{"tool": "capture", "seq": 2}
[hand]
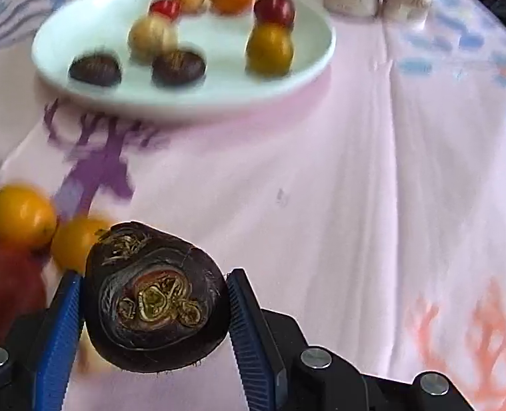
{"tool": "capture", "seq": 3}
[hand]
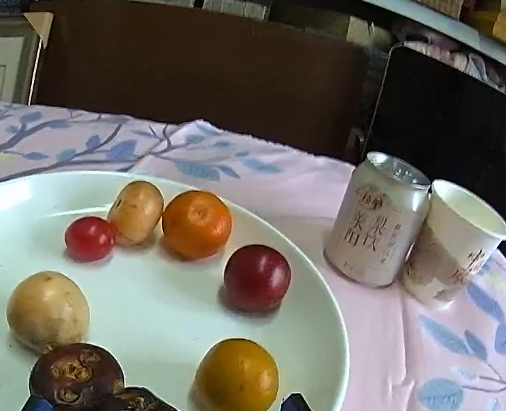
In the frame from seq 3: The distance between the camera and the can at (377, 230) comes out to 297 millimetres.
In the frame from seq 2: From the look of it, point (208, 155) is 258 millimetres from the camera.
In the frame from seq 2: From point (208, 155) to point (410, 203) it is 131 millimetres.
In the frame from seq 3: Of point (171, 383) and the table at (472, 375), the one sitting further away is the table at (472, 375).
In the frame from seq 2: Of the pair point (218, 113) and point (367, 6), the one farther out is point (367, 6).
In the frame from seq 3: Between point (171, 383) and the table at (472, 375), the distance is 207 millimetres.
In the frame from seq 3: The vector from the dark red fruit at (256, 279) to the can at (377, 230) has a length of 113 millimetres.
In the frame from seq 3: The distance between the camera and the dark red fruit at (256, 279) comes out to 232 millimetres.
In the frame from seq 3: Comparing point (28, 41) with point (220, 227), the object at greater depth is point (28, 41).
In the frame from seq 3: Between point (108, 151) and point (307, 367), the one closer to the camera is point (307, 367).
